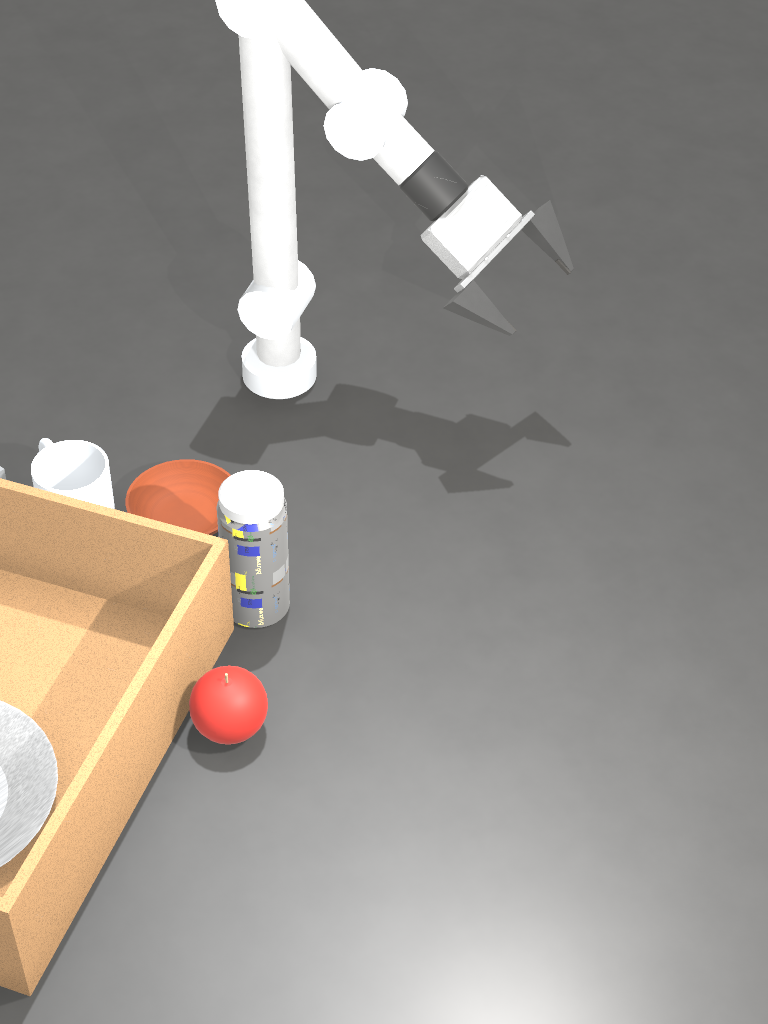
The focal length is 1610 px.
Depth reading at the bowl seen at (179, 494)?
a. 5.3 ft
b. 8.7 ft
-> a
Give me the range from the camera to the jar seen at (255, 546).
a. 9.5 ft
b. 19.4 ft
c. 4.7 ft
d. 2.3 ft
-> c
Can you tell how far the spot at (188, 702) is from the camera?
a. 4.7 ft
b. 8.0 ft
-> a
depth from camera for the spot at (442, 711)
a. 8.3 ft
b. 4.7 ft
c. 1.5 ft
d. 2.7 ft
-> b
I'd like to know the distance between the spot at (111, 626) and the spot at (164, 549).
a. 0.4 ft
b. 0.2 ft
c. 1.5 ft
d. 0.7 ft
-> a
